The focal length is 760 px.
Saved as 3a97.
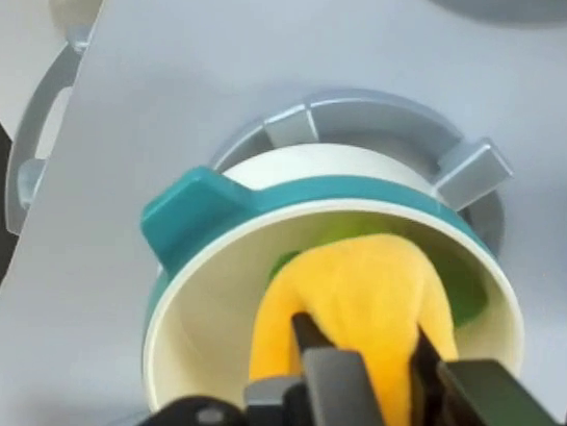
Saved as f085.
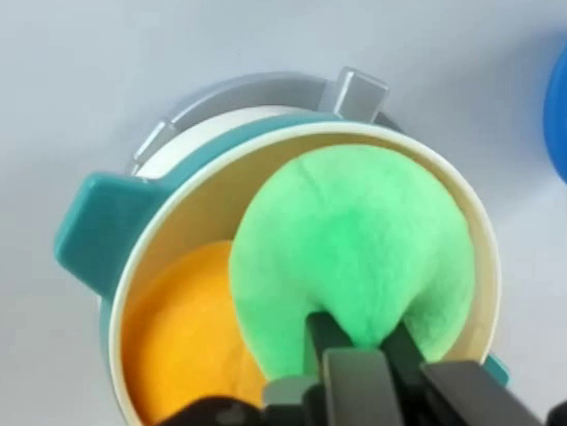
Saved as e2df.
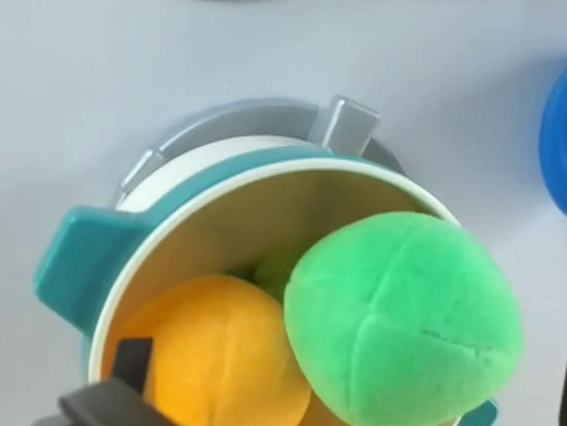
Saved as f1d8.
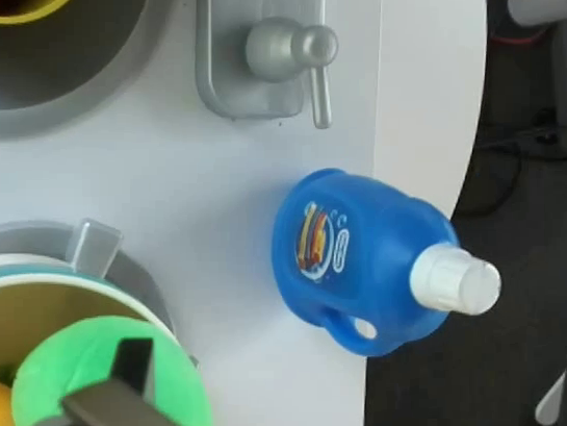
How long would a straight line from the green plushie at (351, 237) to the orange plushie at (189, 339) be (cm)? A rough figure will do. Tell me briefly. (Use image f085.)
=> Estimated: 8 cm.
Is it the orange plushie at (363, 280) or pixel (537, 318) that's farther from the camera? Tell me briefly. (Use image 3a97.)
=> pixel (537, 318)
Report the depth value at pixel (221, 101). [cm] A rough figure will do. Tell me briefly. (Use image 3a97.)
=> It's roughly 30 cm from the lens.
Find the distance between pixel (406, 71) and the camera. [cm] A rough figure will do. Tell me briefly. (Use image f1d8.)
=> About 76 cm from the camera.
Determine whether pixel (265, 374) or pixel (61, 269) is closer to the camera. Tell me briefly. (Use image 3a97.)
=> Pixel (265, 374) is closer to the camera.
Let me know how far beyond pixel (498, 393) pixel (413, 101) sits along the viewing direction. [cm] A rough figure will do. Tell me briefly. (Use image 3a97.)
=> 17 cm more distance.
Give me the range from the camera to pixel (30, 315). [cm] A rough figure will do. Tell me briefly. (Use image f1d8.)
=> The camera is 26 cm from pixel (30, 315).
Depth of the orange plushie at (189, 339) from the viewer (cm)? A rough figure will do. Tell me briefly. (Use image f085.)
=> I'd say 21 cm.
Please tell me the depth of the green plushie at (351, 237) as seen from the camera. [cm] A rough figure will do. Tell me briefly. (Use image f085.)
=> Maybe 16 cm.
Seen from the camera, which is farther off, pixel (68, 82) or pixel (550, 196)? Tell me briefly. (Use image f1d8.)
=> That would be pixel (550, 196).
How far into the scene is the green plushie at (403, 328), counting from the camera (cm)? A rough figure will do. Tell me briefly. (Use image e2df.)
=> Roughly 19 cm from the viewpoint.
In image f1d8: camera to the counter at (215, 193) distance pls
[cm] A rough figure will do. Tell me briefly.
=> Its depth is about 36 cm.
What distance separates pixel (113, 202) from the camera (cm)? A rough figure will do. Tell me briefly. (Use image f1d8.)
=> Estimated at 34 cm.
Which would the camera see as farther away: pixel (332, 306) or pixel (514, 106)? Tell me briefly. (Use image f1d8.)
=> Pixel (514, 106) is deeper.
